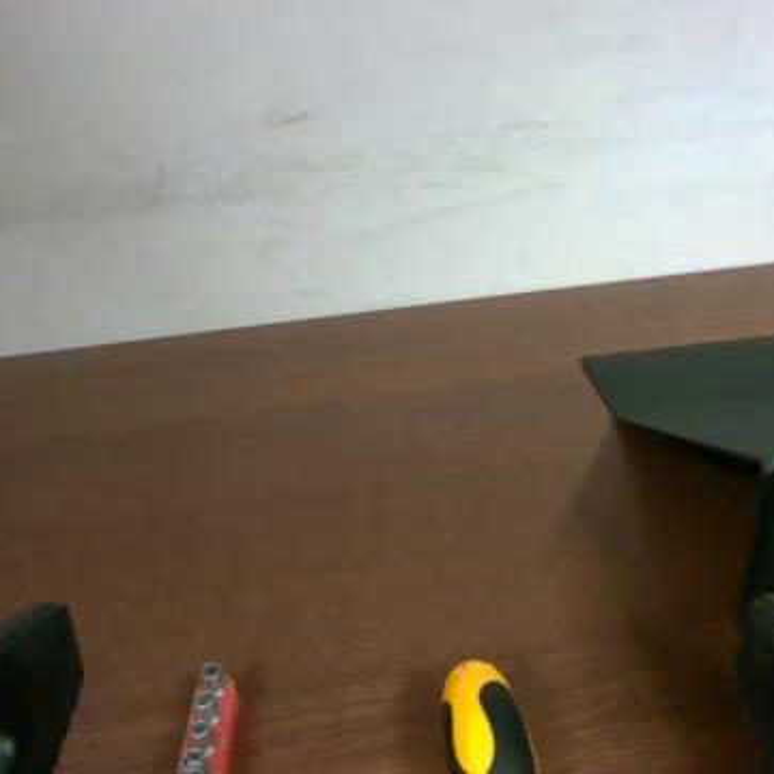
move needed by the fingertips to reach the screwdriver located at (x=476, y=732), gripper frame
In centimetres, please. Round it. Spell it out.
right two centimetres, then down fourteen centimetres, then forward nine centimetres
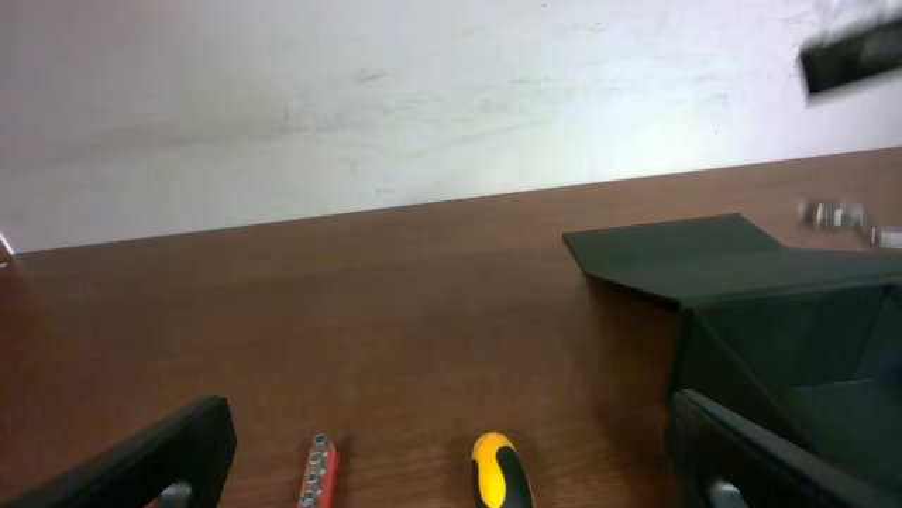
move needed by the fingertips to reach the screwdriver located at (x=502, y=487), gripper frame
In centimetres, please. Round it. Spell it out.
right three centimetres, then down fourteen centimetres, then forward nine centimetres
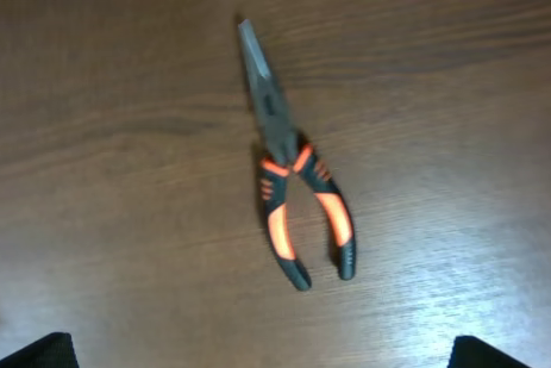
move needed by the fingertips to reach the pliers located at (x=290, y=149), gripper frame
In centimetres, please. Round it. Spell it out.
right two centimetres, then up one centimetre, then forward fifteen centimetres
